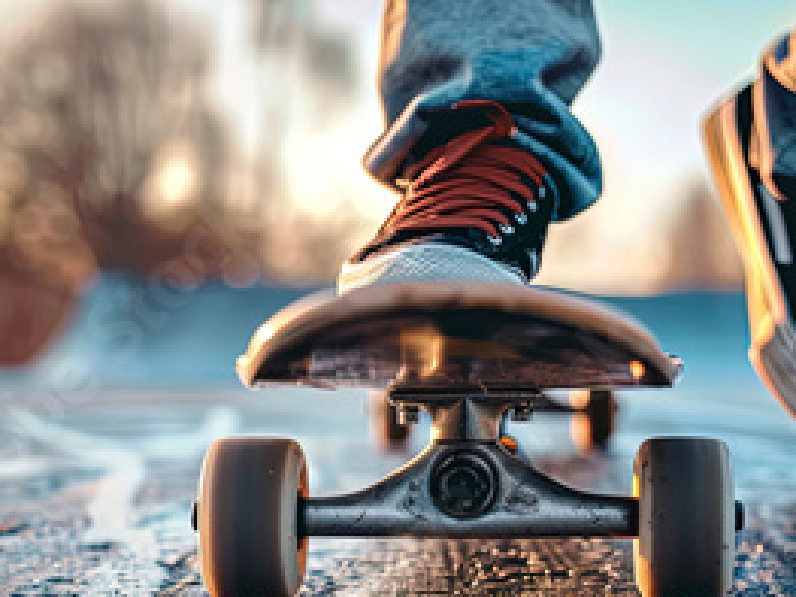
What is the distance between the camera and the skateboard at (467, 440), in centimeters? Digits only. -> 50
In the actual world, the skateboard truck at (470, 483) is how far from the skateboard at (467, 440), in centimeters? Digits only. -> 2
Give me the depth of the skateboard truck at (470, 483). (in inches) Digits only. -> 19
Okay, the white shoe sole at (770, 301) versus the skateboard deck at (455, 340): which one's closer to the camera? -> skateboard deck
